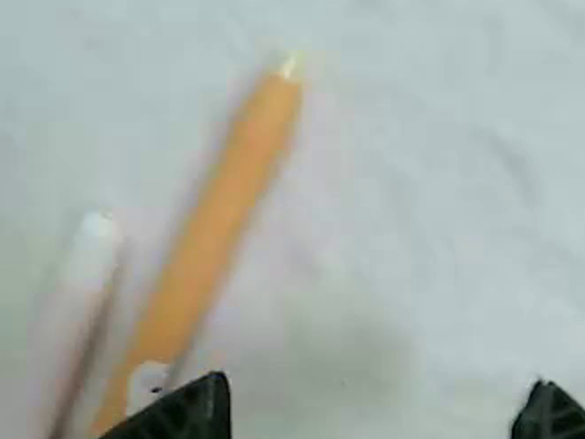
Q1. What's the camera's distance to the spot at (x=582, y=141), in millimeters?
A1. Approximately 158 mm.

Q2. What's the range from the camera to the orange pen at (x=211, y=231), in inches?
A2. 6.7 in from the camera.

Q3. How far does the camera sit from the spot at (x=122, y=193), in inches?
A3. Maybe 7.0 in.

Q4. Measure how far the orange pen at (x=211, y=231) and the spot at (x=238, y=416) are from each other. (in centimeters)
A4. Estimated: 4.1 cm.

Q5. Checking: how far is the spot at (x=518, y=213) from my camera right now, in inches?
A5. 6.3 in from the camera.

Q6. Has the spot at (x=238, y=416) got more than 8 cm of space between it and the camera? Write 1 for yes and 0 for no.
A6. 1

